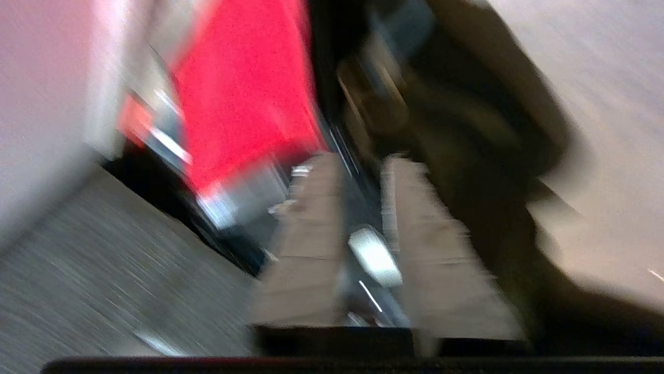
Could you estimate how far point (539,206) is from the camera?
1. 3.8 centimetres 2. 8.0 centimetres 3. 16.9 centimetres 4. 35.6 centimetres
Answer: 4
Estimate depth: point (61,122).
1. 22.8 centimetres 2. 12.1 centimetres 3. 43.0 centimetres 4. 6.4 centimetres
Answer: 3
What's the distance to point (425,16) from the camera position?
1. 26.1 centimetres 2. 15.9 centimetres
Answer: 1
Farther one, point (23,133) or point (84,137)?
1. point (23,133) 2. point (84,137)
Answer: 2
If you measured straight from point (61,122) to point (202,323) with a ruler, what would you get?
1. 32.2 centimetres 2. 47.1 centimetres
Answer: 2
